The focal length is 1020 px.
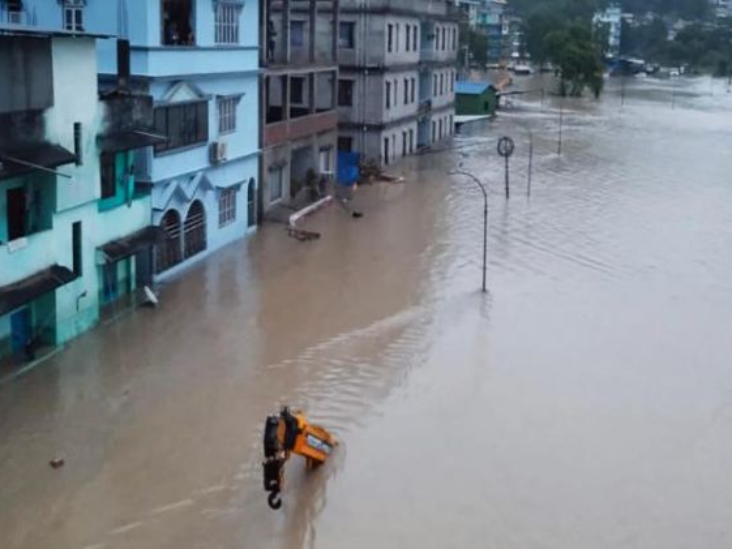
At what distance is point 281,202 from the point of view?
34541 mm

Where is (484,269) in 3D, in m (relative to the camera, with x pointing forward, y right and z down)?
(25.71, 2.97, -0.13)

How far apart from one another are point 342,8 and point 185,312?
2417cm

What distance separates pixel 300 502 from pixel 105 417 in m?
4.34

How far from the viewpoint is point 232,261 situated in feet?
90.5

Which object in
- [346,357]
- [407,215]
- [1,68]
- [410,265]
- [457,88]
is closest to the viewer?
[1,68]

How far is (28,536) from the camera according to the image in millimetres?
13056

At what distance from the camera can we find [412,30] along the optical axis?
48305 millimetres

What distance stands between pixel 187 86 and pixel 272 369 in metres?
9.31

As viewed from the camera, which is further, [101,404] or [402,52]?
[402,52]

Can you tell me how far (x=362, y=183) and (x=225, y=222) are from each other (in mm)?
12850

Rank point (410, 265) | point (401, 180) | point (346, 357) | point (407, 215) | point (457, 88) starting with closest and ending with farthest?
point (346, 357), point (410, 265), point (407, 215), point (401, 180), point (457, 88)

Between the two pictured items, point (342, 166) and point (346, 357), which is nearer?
point (346, 357)

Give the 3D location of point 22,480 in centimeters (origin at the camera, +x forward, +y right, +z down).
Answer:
(1457, -495, 298)

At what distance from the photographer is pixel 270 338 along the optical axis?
21455 millimetres

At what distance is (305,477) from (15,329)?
7.28 metres

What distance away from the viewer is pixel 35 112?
18303 mm

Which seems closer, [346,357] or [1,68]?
[1,68]

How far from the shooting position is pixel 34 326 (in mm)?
19522

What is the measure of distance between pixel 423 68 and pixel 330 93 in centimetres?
1147

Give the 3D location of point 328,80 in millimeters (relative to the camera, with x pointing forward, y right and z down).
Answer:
(41315, -1533, -7869)

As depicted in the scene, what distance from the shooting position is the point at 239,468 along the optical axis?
15.3 m

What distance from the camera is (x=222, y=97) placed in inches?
1104
